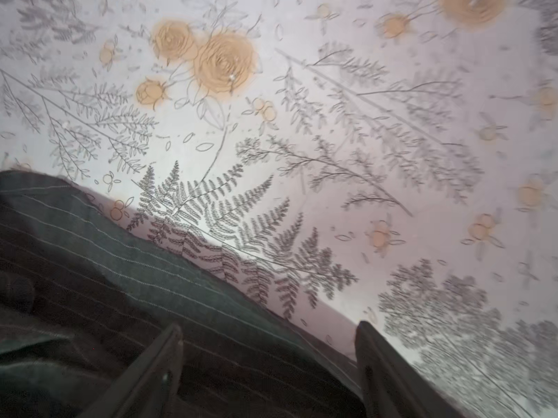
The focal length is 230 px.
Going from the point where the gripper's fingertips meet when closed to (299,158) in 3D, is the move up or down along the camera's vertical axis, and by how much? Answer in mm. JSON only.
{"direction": "up", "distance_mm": 81}

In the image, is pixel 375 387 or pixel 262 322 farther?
pixel 262 322

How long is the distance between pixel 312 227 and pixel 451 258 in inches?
3.46

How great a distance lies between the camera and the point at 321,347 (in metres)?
0.151

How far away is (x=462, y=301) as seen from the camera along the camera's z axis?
152 millimetres

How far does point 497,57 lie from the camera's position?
15.8cm

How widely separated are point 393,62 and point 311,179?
9.3 cm

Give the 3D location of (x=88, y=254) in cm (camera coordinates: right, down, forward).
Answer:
(-13.3, 2.9, 15.8)

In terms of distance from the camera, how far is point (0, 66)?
0.559 ft

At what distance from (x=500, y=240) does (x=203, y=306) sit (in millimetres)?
191

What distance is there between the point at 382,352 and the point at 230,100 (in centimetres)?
15.8

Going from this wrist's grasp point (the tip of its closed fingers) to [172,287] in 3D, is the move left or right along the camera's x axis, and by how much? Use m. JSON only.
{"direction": "left", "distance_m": 0.066}

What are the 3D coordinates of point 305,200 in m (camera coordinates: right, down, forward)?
(0.017, -0.006, 0.158)

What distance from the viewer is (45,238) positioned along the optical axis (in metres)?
0.160

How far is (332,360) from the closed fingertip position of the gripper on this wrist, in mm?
76

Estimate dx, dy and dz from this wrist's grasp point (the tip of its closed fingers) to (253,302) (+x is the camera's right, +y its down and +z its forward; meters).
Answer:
(-0.012, 0.009, 0.059)

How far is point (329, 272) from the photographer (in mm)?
155

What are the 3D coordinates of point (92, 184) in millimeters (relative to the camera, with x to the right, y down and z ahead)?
(-135, -17, 163)

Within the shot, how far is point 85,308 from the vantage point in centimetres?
15.5

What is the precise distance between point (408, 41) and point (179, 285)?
0.218m

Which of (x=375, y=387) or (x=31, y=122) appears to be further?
(x=31, y=122)

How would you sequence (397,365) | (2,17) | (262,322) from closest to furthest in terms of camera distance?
(397,365)
(262,322)
(2,17)

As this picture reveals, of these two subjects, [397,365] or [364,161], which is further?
[364,161]

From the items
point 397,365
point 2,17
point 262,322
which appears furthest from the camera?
point 2,17

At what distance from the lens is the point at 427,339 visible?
0.151m

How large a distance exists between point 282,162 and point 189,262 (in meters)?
0.089

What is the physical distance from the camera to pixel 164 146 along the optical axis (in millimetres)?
163
